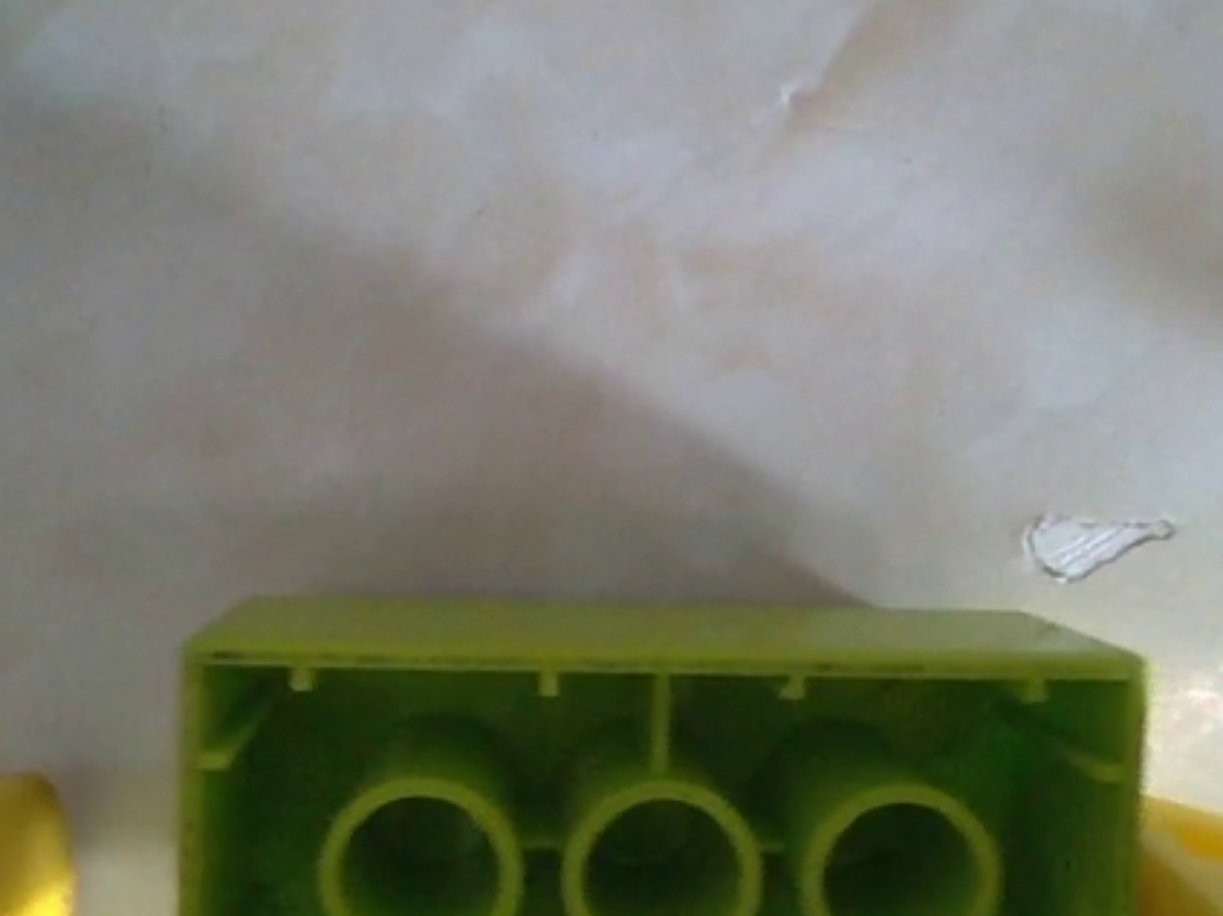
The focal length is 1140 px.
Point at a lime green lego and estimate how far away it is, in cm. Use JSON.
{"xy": [490, 891], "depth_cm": 7.7}
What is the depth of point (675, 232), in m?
0.10
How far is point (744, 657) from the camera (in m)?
0.07
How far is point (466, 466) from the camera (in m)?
0.10
